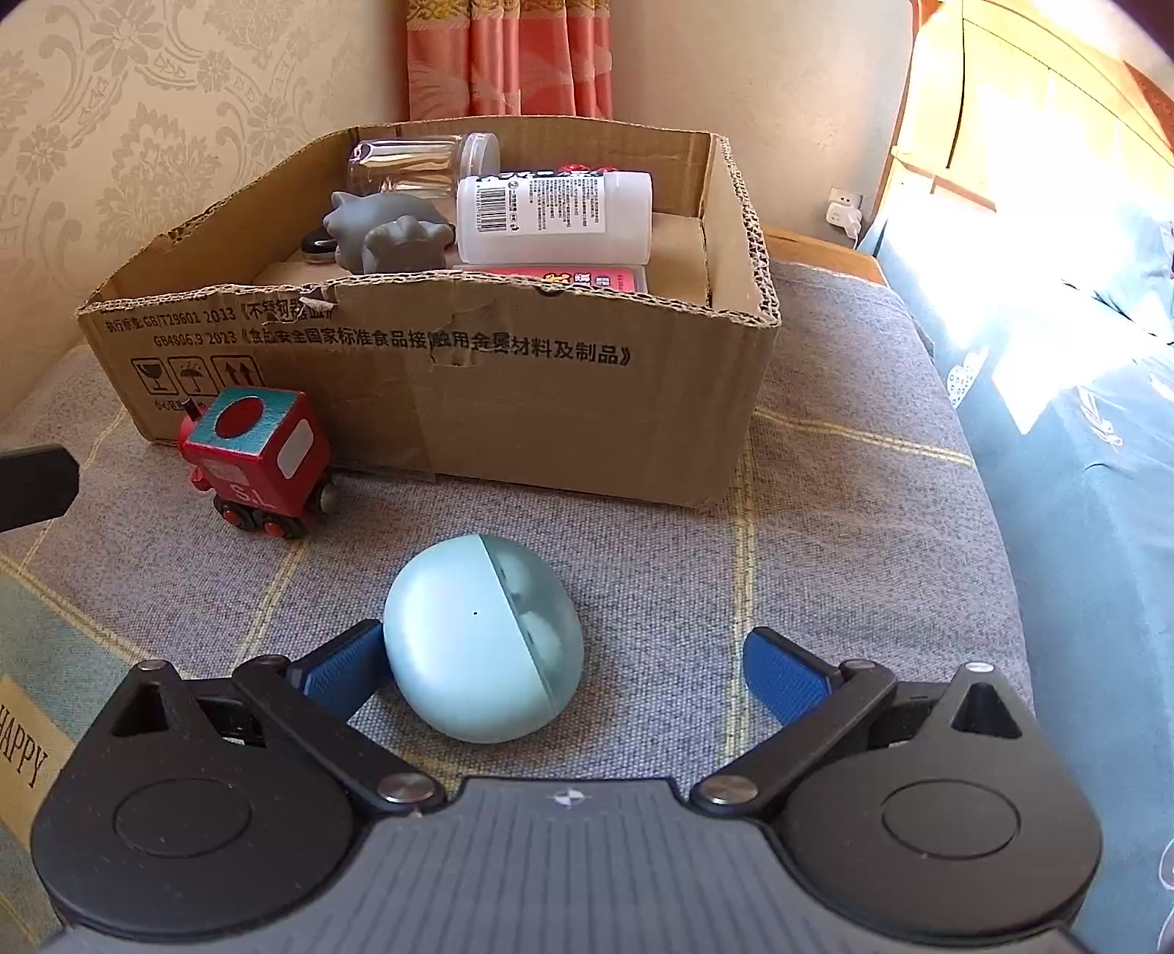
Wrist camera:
(1) If this photo were mirrored left-to-right, would the white labelled bottle at (555, 216) then appear to the left of the red toy train?
Solution: Yes.
(2) If they were exactly equal in size, which would fill less of the frame: the white labelled bottle at (555, 216) or the red toy train?
Solution: The white labelled bottle.
(3) In a depth map coloured red for near and blue for far, would the red toy train be bluer than the white labelled bottle at (555, 216)?
Solution: No.
(4) To centre the red toy train in view, should the wrist camera pan right or left?
Solution: Left.
